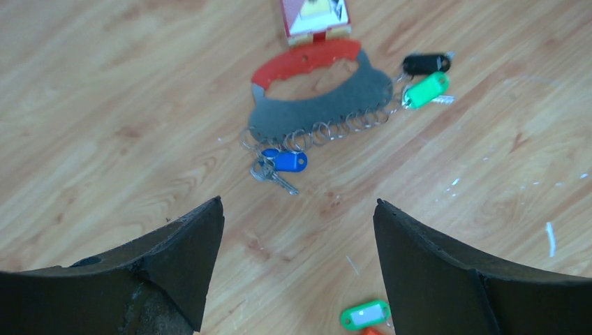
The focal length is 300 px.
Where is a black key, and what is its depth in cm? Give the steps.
Position in the image: (426, 64)
Edge pixels: (402, 67), (450, 59)
Apparent span = sqrt((450 - 402)^2 + (67 - 59)^2) = 49 px
True span: about 5.0 cm
Distance = focal length * true span / apparent span = 300 * 5.0 / 49 = 30.6 cm
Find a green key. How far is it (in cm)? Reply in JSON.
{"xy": [426, 91], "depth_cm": 30.1}
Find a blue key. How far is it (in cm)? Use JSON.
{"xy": [285, 162], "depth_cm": 30.6}
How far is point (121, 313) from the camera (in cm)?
6.2
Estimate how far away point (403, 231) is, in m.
0.104
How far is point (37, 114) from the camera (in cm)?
32.3
